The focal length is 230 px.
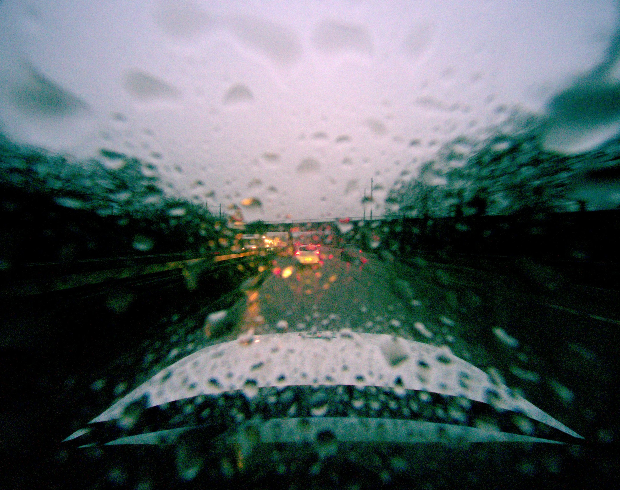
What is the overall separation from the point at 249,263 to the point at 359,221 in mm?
38896

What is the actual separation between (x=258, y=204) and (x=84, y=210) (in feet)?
61.4

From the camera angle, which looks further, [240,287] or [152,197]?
[152,197]

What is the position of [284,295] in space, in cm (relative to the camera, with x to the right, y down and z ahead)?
(-90, 153, 690)

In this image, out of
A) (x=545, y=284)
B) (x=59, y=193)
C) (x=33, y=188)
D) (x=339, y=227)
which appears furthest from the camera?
(x=339, y=227)

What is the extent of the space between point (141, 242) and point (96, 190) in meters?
7.07

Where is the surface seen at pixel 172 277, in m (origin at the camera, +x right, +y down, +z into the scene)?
(-3.49, 0.82, 5.72)

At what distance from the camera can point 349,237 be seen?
21487mm

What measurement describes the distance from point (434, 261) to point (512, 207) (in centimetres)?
707

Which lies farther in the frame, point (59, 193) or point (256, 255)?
point (59, 193)

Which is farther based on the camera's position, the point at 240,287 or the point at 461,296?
the point at 240,287

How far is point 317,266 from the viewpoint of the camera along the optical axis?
1469cm

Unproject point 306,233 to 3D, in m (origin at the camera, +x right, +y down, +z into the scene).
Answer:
(-0.50, -0.65, 14.72)

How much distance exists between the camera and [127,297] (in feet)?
14.2

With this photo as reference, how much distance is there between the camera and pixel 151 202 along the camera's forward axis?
2803cm

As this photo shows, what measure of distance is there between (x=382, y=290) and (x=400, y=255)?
1991cm

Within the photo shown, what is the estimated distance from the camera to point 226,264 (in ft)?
39.8

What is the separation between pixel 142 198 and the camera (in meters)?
27.2

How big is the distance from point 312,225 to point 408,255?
33355 mm

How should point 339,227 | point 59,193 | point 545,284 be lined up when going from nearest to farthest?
point 545,284, point 59,193, point 339,227

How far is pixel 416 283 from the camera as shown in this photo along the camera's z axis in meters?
8.55

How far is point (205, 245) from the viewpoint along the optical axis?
11.8 meters

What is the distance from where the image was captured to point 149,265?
544 cm
